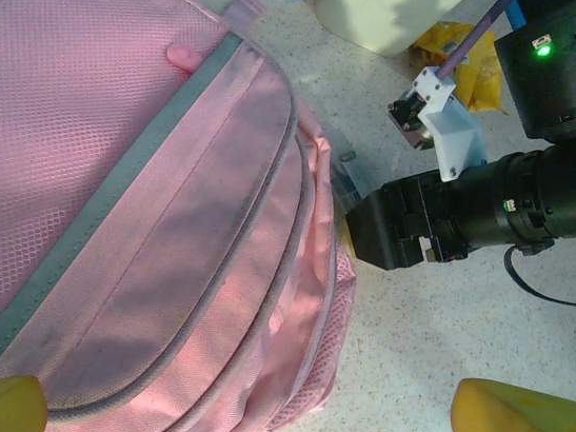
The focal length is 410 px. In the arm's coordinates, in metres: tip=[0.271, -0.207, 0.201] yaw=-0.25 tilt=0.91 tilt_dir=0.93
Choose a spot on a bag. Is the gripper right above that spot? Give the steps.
Bag: pixel (118, 198)
Spot straight below the gripper: (159, 398)
Error right in the image ≈ -0.027 m
Error up in the image ≈ 0.076 m
Image right, in the arm's axes = (cos(yaw), sin(yaw)) = (cos(-0.25), sin(-0.25)) = (0.969, -0.247)
Image up, in the arm's axes = (-sin(yaw), cos(yaw)) = (0.247, 0.969)
Move = error right × image right + error up × image up = -0.027 × (0.969, -0.247) + 0.076 × (0.247, 0.969) = (-0.007, 0.080) m
New position = tip + move = (0.271, -0.207) + (-0.007, 0.080) = (0.264, -0.127) m
Distance to move = √((-0.007)² + 0.080²) = 0.080 m
Lined up (within 0.02 m)? 0.080 ≥ 0.02, so no
